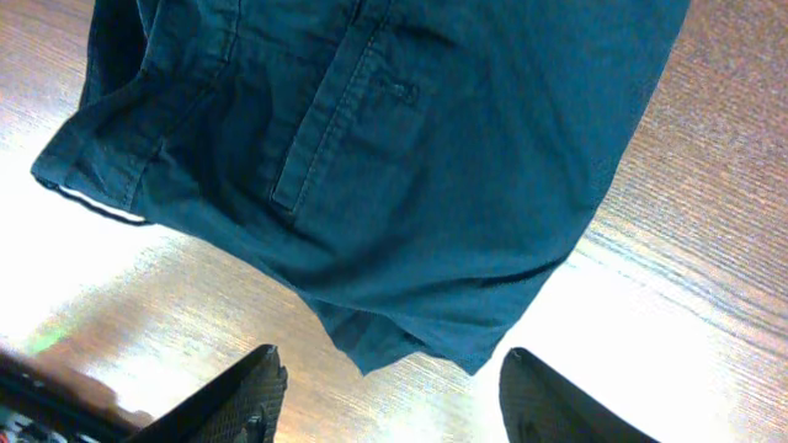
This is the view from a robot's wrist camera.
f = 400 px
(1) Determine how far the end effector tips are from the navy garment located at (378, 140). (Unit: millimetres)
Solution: About 107 millimeters straight-line.
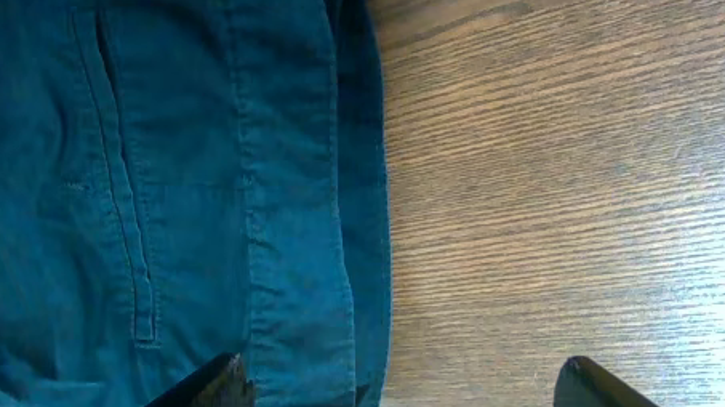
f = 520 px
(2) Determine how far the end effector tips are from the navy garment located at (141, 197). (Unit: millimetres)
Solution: About 165 millimeters straight-line.
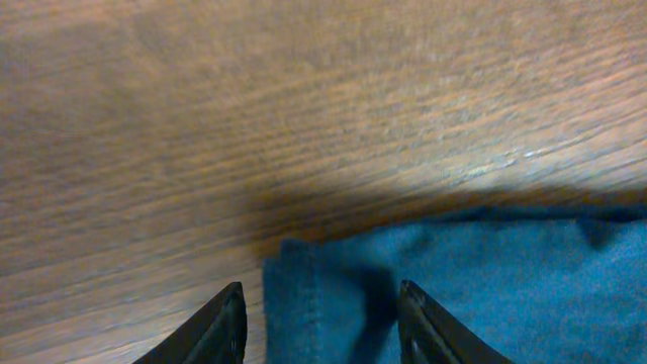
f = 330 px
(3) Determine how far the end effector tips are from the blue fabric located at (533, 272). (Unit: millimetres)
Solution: About 88 millimeters straight-line.
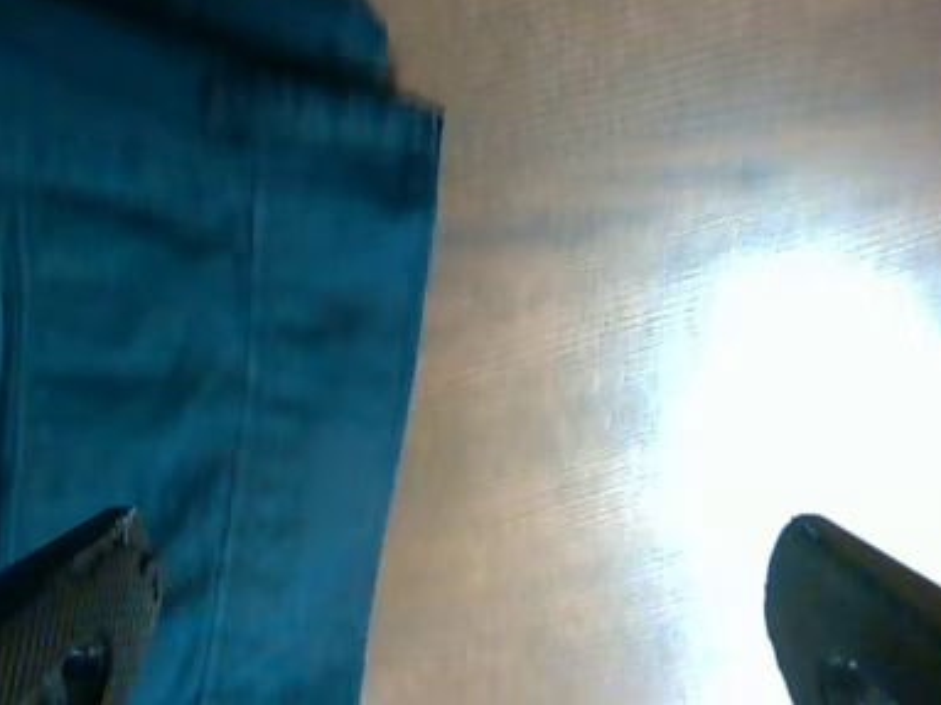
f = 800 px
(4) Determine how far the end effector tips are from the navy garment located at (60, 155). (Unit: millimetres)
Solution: About 160 millimeters straight-line.
